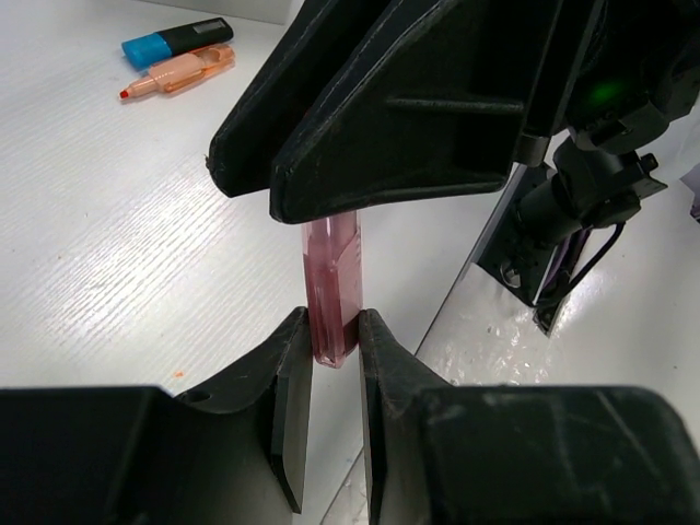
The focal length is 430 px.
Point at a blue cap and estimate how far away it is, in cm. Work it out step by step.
Location: (147, 49)
Edges: (127, 58), (164, 41)
Apparent span = sqrt((164 - 127)^2 + (58 - 41)^2) = 41 px
Real span: about 3.5 cm
Depth = focal length * real span / apparent span = 430 * 3.5 / 41 = 36.7 cm
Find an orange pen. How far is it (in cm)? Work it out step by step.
Location: (171, 76)
Edges: (171, 59), (182, 88)
Apparent span = sqrt((182 - 171)^2 + (88 - 59)^2) = 31 px
Real span: about 2.6 cm
Depth = focal length * real span / apparent span = 430 * 2.6 / 31 = 36.1 cm
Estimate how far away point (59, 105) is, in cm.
33.2
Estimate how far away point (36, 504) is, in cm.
2.9
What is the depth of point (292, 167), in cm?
7.9
